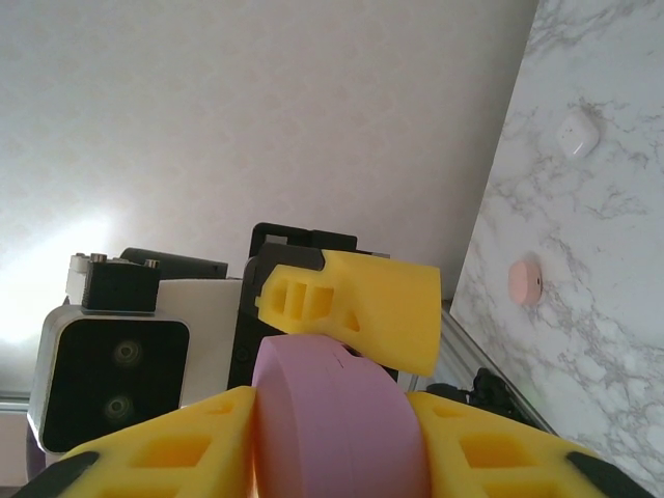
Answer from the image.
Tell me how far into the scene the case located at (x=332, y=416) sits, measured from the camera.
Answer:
7.0 centimeters
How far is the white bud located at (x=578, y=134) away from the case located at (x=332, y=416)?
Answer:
53.0 centimeters
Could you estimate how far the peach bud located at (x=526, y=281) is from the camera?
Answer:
52.9 centimeters
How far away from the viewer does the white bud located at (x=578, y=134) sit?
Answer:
48.0 centimeters
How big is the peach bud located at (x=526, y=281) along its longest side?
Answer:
6.1 centimeters
